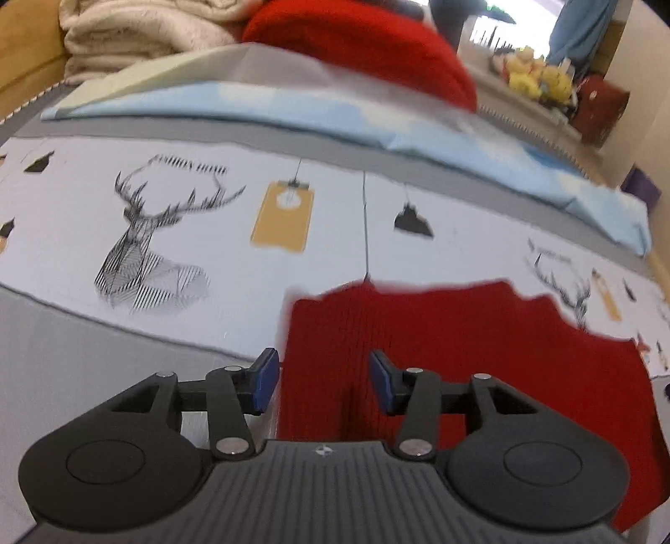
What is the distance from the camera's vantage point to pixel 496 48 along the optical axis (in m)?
1.264

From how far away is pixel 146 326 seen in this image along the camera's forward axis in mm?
227

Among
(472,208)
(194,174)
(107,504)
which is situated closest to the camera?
(107,504)

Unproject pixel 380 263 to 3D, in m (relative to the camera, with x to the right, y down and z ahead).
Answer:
(0.057, -0.019, 0.331)

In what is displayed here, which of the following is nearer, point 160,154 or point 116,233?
point 116,233

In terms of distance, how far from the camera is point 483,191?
50.5 centimetres

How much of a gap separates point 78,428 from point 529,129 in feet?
4.859

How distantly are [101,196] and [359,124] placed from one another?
44.3 cm

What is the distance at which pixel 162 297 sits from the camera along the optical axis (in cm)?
24.7

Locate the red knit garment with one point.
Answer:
[461,347]

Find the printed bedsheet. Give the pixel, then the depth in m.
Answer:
(210, 260), 0.284 m

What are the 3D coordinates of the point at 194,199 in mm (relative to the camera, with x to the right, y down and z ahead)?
(-154, -94, 330)

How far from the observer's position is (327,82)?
55.9 centimetres

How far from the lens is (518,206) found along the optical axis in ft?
1.675

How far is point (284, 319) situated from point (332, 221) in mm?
144

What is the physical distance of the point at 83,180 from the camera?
314 millimetres

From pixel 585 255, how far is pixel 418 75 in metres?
0.515

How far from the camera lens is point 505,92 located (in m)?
0.908

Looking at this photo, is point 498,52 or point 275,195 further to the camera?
point 498,52
